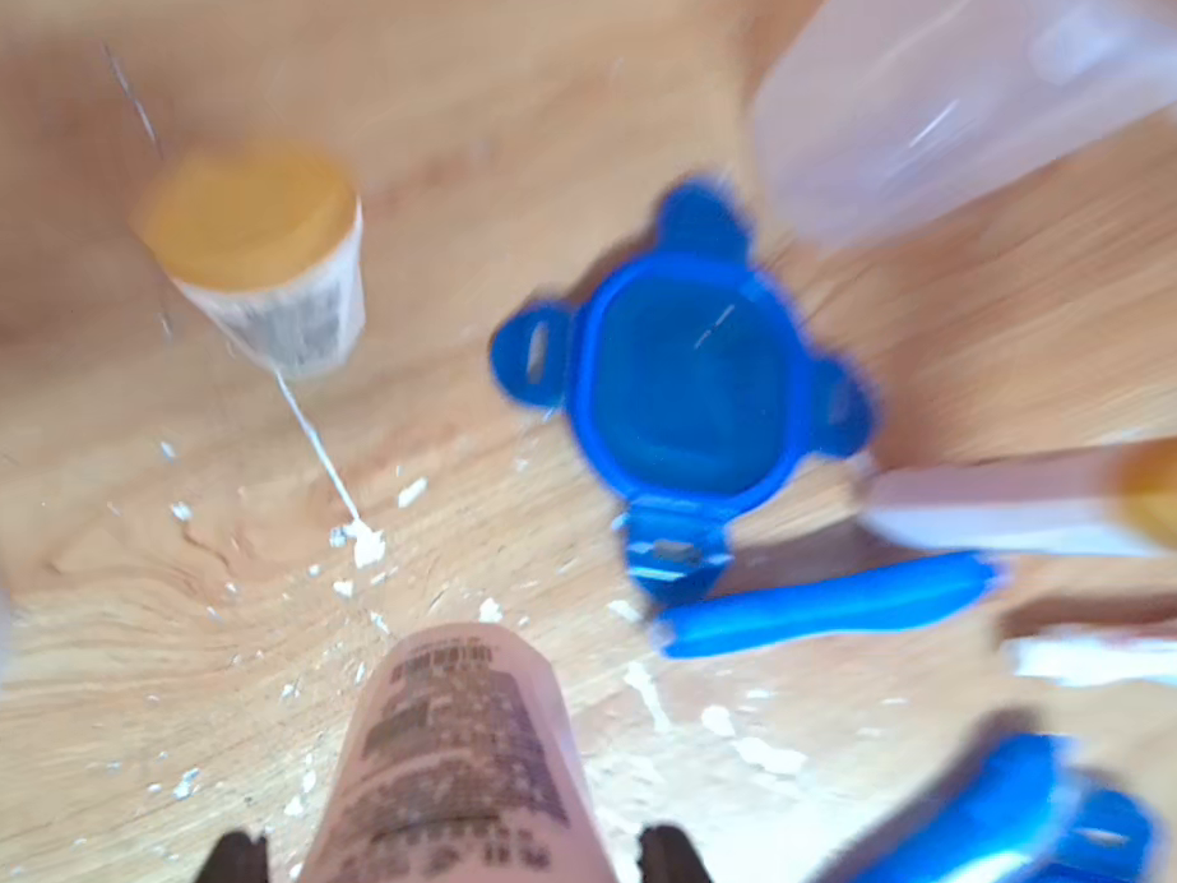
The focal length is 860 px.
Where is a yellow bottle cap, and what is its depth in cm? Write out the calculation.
Location: (240, 220)
Endpoints: (140, 236), (357, 201)
Apparent span = √((357 - 140)² + (236 - 201)²) = 220 px
Physical span ≈ 4.2 cm
Depth = focal length × physical span / apparent span = 860 × 4.2 / 220 = 16.4 cm
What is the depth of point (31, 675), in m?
0.257
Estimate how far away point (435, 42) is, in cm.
29.9
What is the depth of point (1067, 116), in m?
0.194
